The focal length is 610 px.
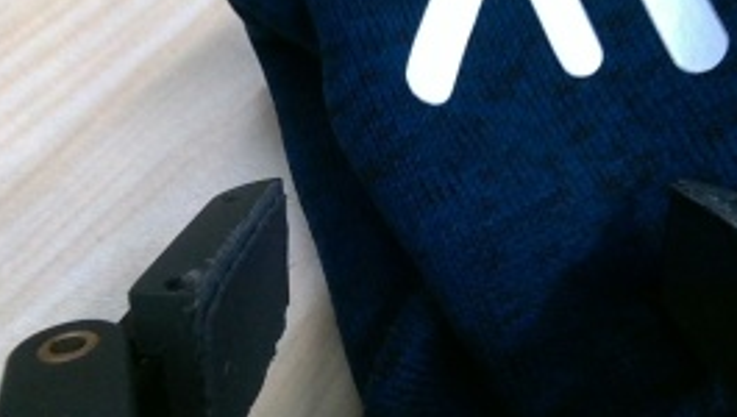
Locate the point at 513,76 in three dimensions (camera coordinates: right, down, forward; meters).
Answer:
(0.024, -0.022, 0.099)

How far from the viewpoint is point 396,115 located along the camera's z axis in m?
0.098

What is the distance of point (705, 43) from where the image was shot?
0.097m

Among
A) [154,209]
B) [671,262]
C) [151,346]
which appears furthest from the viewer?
[154,209]

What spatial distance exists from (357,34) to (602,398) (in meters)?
0.070

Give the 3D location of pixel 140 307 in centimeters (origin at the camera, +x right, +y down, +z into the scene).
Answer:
(-2.5, 1.1, 6.9)

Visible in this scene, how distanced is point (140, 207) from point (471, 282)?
0.081 m

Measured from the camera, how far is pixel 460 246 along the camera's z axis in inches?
3.73

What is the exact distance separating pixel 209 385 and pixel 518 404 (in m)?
0.048

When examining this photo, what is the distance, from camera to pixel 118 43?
151 mm

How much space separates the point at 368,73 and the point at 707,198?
0.056 meters

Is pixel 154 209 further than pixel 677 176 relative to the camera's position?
Yes

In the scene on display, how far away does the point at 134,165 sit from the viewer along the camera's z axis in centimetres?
14.1

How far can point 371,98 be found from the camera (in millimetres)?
99

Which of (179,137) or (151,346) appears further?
(179,137)

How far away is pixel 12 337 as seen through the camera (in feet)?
0.425

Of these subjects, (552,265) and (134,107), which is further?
(134,107)

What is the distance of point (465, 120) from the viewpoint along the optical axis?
0.323ft

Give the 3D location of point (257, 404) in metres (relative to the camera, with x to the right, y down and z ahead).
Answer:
(-0.022, 0.040, 0.128)

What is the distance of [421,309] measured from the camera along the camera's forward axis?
100mm

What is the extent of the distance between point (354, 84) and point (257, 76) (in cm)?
5.7

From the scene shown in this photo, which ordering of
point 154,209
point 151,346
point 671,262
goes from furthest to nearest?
point 154,209, point 671,262, point 151,346

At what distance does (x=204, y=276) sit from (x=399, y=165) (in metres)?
0.037
